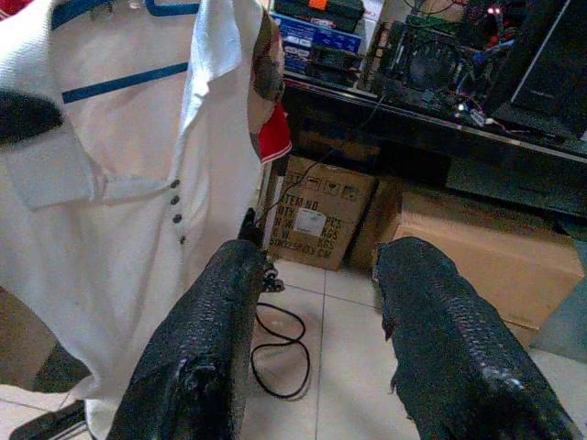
Which of pixel x=350, y=108 or pixel x=445, y=384 is the shorter distance from the camera? Reply in plain English. Answer: Pixel x=445, y=384 is nearer the lens.
depth check: pixel x=163, y=16 beyond pixel x=360, y=44? Answer: nope
Check which of pixel x=293, y=216 and pixel x=159, y=346 is farther from the camera. Reply in plain English. Answer: Pixel x=293, y=216 is deeper.
Is the separation between pixel x=310, y=381 and the camera under 140 centimetres? Answer: yep
What distance separates pixel x=445, y=384 from pixel x=159, y=346? Reply in plain English. Answer: It's about 5.0 centimetres.
